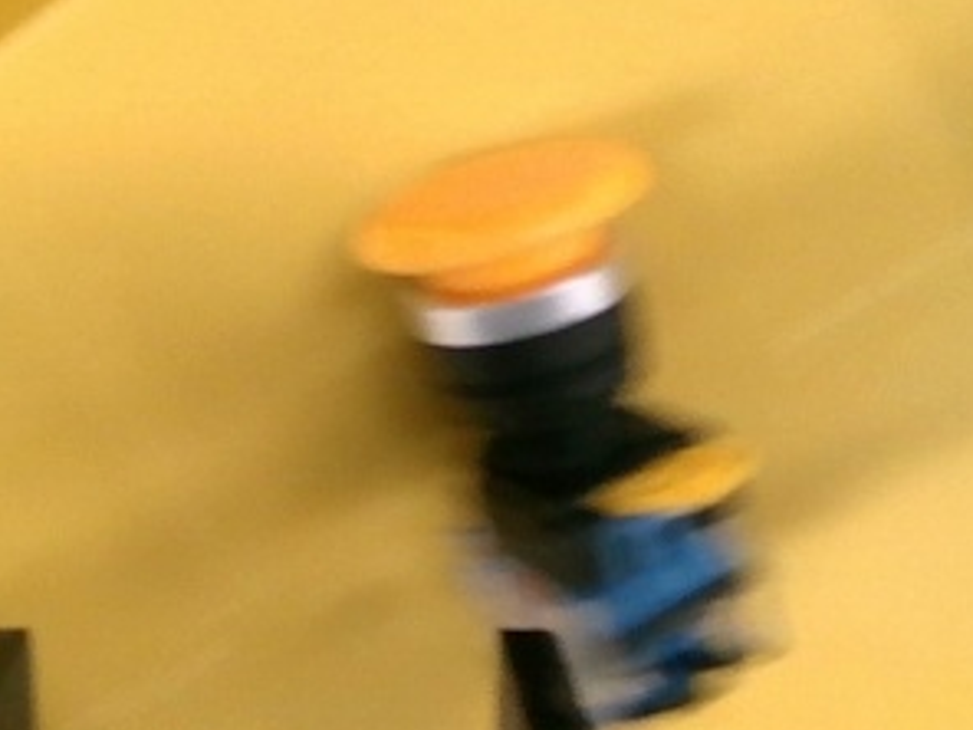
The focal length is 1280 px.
Q: How long is the orange cap at (511, 221), measured along its longest visible side?
A: 42 millimeters.
Q: How far does the camera sit from the orange cap at (511, 221)?
A: 173 millimeters.
